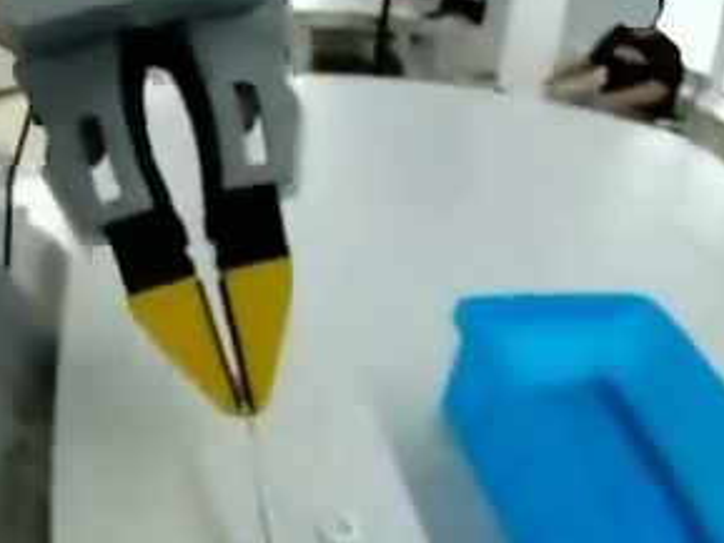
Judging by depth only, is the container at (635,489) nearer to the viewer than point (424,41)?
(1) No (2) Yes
2

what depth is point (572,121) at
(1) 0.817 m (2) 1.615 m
1

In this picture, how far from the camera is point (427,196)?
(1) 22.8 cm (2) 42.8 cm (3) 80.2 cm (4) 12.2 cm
2

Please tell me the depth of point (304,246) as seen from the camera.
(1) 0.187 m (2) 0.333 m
2

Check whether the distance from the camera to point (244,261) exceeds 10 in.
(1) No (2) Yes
1

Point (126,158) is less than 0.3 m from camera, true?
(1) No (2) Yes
2

